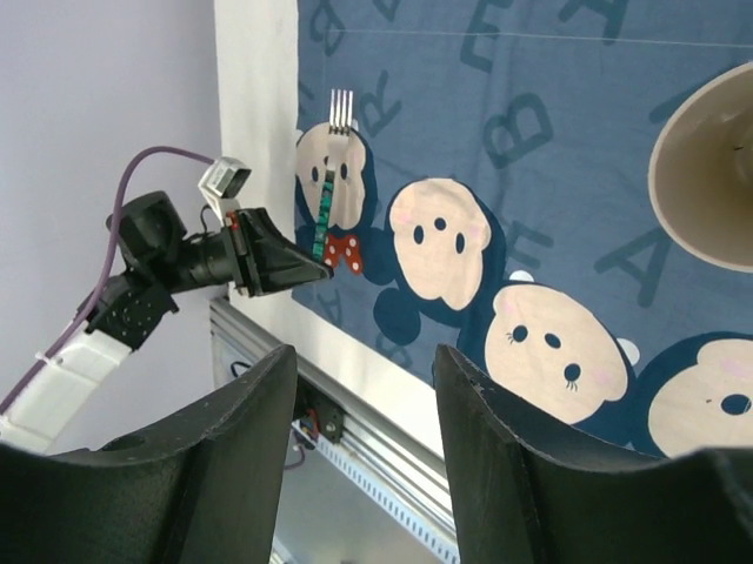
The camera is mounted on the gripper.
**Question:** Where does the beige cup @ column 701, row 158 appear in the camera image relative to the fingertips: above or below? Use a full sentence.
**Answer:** In the camera image, the beige cup @ column 701, row 158 is above the fingertips.

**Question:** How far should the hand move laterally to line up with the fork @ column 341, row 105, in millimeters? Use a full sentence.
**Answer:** The lateral offset of the fork @ column 341, row 105 from the gripper fingertips is 35 mm left.

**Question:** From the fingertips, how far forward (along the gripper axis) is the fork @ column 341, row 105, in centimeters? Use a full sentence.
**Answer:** In the pointing direction, the distance still to close between the jaws and the fork @ column 341, row 105 is 41.6 cm.

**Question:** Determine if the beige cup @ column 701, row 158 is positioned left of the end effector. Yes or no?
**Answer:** no

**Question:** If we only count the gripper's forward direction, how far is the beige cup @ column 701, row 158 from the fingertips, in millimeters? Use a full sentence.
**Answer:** To be level with the beige cup @ column 701, row 158, the gripper must still advance 134 mm.

